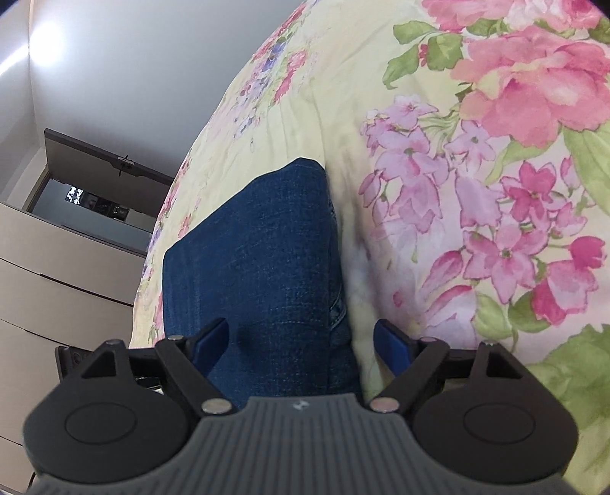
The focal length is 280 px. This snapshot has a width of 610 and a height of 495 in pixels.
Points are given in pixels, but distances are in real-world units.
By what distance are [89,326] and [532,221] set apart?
2.295 meters

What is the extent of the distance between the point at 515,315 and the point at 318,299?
9.7 centimetres

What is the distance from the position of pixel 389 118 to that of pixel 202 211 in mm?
455

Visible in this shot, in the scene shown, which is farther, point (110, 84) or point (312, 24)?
point (110, 84)

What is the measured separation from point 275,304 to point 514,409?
0.396ft

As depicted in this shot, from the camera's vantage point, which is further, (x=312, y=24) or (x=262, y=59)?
(x=262, y=59)

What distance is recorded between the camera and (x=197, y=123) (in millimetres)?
2100

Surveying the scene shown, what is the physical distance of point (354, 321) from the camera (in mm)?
161

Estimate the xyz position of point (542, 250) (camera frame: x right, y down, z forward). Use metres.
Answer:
(0.106, -0.002, 0.092)

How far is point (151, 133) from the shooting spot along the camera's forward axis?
2153 mm

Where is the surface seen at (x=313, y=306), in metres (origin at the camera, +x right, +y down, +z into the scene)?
(0.007, 0.026, 0.144)

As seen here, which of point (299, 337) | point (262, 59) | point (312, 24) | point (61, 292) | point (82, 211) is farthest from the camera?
point (82, 211)

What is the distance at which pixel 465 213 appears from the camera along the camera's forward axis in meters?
0.126

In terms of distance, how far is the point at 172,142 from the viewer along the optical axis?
2261 mm

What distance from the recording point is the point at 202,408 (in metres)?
0.055

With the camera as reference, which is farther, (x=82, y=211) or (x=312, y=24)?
(x=82, y=211)

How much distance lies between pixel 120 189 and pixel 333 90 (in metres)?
2.943

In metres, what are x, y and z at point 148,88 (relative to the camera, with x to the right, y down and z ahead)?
(-1.202, -1.323, 1.743)

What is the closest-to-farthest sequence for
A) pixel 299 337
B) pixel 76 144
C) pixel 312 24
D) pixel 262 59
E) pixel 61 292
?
pixel 299 337
pixel 312 24
pixel 262 59
pixel 61 292
pixel 76 144

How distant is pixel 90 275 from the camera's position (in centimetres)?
172.6

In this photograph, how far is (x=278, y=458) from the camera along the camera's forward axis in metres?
0.041

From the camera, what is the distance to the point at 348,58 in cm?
26.2

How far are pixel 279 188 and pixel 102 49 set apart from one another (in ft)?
8.005
